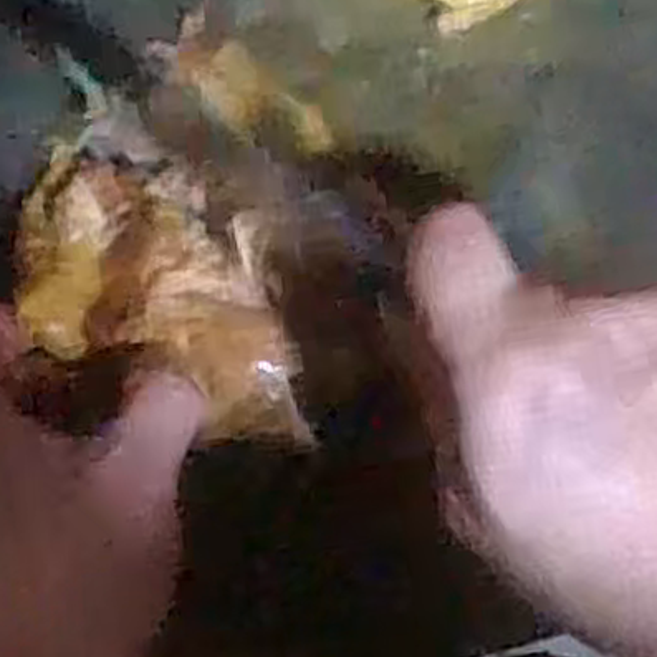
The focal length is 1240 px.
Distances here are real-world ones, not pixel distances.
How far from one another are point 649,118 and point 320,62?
0.12 metres

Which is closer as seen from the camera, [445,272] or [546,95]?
[445,272]

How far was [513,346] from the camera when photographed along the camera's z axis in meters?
0.29

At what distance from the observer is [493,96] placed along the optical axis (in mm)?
451

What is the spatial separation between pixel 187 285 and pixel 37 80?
98 millimetres

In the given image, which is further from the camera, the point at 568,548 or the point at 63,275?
the point at 63,275

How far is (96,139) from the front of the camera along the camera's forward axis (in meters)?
0.43

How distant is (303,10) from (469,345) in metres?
0.20

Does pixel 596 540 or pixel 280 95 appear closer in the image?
pixel 596 540

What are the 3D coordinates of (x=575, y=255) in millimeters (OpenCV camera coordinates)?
(88, -26, 449)

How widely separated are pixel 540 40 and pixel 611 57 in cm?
2.7

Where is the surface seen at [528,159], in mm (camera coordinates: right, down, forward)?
(71, -61, 450)

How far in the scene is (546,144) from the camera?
1.479ft

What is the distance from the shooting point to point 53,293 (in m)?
0.40

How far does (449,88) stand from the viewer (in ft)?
1.48

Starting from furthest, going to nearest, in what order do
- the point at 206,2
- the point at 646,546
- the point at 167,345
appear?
the point at 206,2 > the point at 167,345 > the point at 646,546

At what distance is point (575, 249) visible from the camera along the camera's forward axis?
0.45m

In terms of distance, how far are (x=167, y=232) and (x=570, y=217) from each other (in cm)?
14.6

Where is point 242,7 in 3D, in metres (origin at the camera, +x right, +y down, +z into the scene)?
(-0.031, -0.117, 0.446)

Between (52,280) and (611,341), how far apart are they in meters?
0.19

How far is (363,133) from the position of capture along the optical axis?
0.45m

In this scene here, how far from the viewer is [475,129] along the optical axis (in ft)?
1.47

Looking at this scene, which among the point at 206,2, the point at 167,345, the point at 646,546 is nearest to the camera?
the point at 646,546
